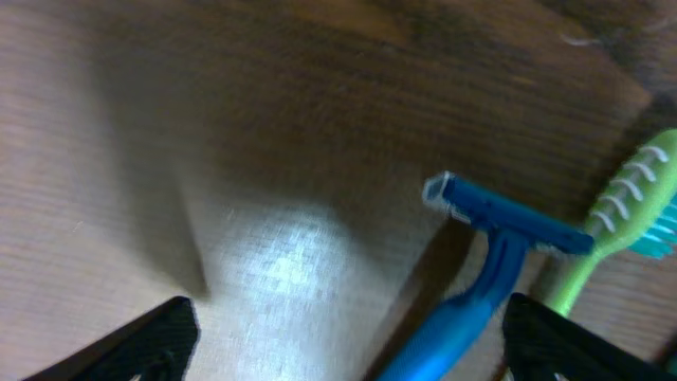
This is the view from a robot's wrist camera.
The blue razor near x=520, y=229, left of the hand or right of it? right
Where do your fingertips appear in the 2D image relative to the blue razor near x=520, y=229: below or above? below
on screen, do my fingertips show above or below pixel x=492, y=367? above
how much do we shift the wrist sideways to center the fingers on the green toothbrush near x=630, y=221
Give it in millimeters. right: 69
